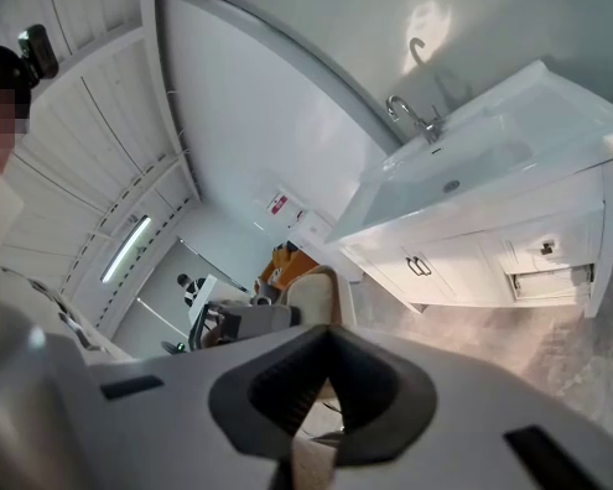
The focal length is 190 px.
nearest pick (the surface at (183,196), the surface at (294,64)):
the surface at (294,64)
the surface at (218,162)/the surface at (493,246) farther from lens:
the surface at (218,162)
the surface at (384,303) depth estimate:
1.38 m
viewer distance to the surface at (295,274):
2.58 m
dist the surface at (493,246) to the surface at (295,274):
2.34 m
